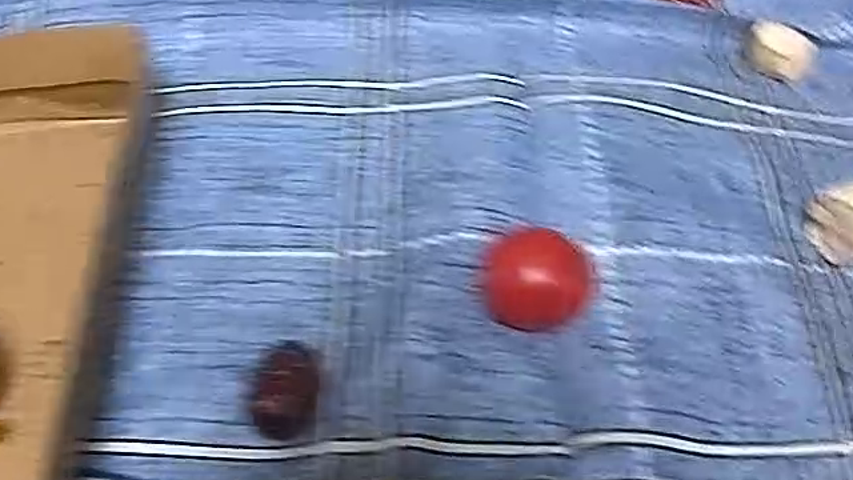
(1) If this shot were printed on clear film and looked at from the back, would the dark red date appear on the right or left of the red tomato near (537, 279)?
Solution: Right
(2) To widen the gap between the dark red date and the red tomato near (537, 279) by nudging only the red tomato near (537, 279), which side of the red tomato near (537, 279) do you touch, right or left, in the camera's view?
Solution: Left
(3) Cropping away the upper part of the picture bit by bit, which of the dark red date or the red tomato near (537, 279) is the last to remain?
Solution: The dark red date
